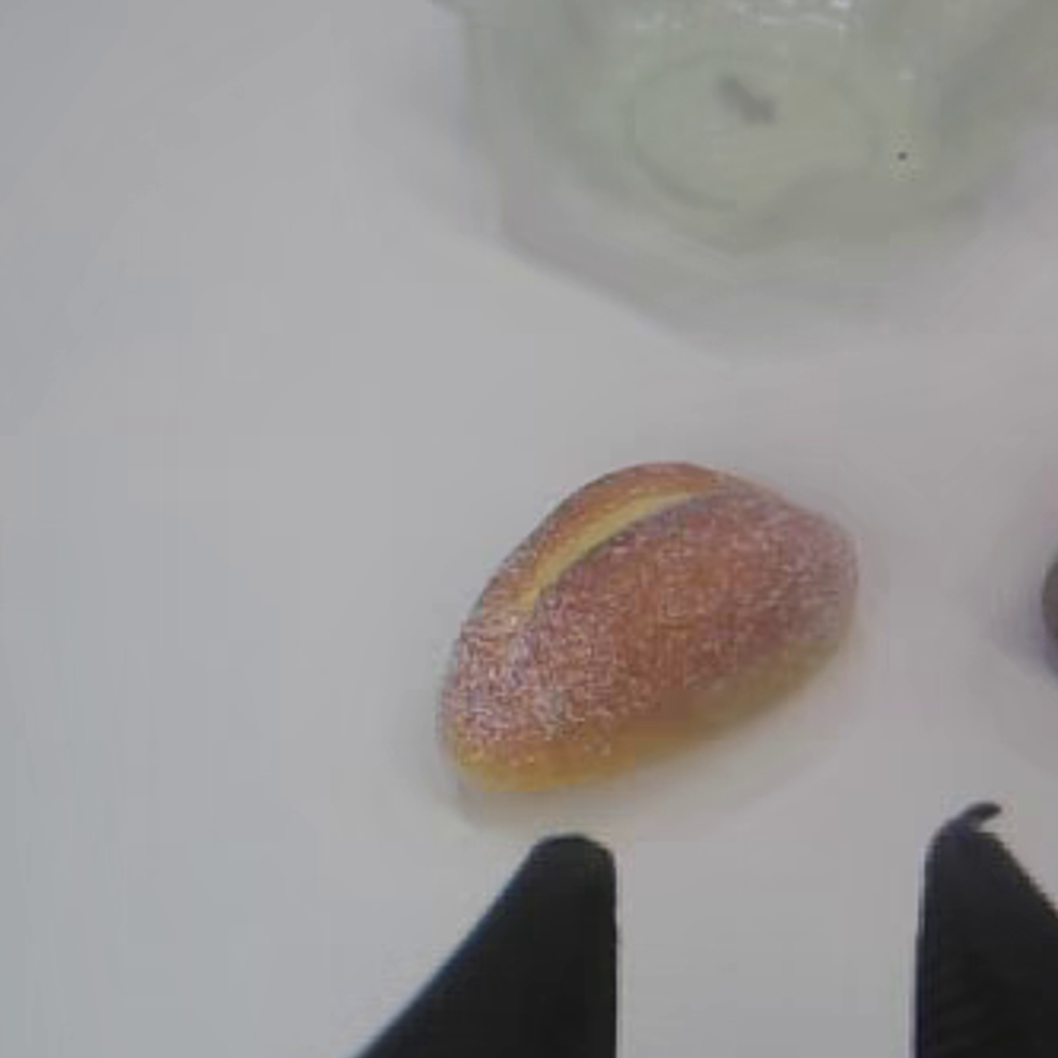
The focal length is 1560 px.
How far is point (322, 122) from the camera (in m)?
0.549
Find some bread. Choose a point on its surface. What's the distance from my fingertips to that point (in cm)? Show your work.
Where the fingertips would meet: pixel (769, 948), depth ≈ 12.0 cm
Bread: pixel (678, 595), depth ≈ 35.7 cm
Ahead = object depth - fingertip depth = 35.7 - 12.0 = 23.7 cm
Right of the fingertips ≈ -1.6 cm
Down from the fingertips ≈ -1.8 cm
Straight-line distance = √(ahead² + right² + down²) = √(23.7² + (-1.6)² + (-1.8)²) = 23.8 cm
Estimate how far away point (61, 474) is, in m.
0.444
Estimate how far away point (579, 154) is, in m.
0.535
